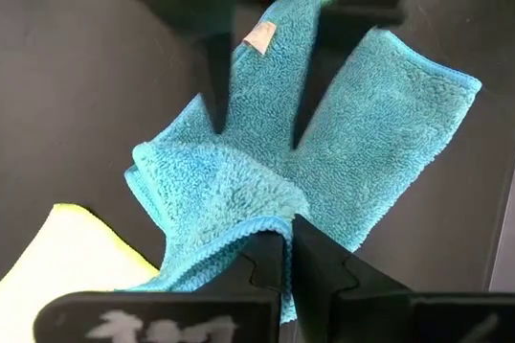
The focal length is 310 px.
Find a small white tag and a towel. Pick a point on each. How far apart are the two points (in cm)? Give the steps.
Small white tag: at (258, 37), depth ≈ 20.4 cm
Towel: at (76, 259), depth ≈ 21.2 cm
Difference in the image plane ≈ 19.4 cm
Depth difference = 21.2 − 20.4 = 0.8 cm
Straight-line distance = √(difference in the image plane² + depth difference²) = √(19.4² + 0.8²) = 19.4 cm
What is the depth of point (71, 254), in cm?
21.3
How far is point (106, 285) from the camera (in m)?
0.207
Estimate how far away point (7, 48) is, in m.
0.245
